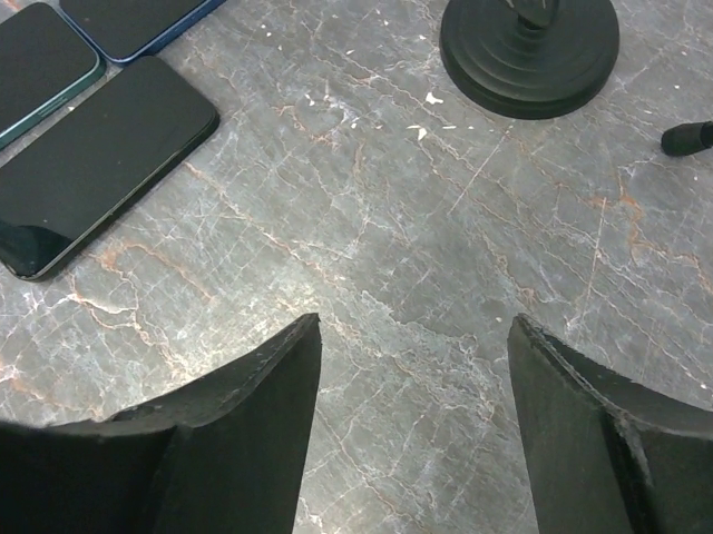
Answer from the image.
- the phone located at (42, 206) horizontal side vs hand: left
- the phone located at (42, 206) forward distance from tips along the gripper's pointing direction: 12 cm
